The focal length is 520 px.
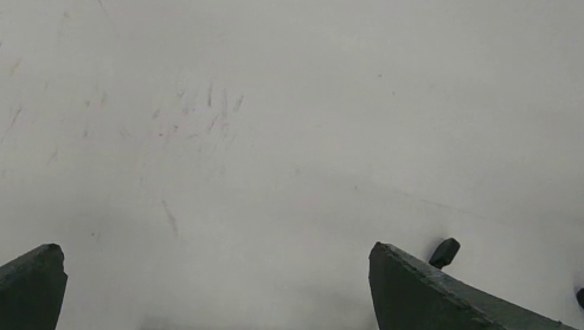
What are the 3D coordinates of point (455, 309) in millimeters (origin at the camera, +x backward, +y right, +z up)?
(-99, 30, -27)

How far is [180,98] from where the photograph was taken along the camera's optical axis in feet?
1.14

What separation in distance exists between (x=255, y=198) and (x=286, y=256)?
0.140ft

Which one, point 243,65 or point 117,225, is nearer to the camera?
point 117,225

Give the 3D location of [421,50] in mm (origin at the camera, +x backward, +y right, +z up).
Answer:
(-404, 94, 85)

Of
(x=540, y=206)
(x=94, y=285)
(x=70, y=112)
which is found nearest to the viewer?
(x=94, y=285)

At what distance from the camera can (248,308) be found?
12.42 inches

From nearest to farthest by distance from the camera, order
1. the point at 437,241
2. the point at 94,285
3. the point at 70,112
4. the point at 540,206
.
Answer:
the point at 94,285
the point at 70,112
the point at 437,241
the point at 540,206

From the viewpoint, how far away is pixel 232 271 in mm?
320

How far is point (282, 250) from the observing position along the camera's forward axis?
0.33 m

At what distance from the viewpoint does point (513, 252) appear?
371 mm

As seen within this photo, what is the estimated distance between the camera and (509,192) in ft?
1.26

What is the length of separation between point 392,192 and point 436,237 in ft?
0.14

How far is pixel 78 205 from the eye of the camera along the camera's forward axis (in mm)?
309

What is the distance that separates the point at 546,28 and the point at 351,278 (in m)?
0.26

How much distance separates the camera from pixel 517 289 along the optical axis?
364mm

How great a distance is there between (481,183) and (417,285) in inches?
11.20

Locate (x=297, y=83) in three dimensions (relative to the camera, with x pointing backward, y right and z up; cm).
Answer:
(-37.1, 0.3, 5.7)

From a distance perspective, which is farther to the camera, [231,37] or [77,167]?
[231,37]

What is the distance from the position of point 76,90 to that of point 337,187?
18.7 cm

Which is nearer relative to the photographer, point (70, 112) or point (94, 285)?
point (94, 285)

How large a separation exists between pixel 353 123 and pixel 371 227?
7.4cm

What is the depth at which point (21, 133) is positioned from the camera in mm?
313
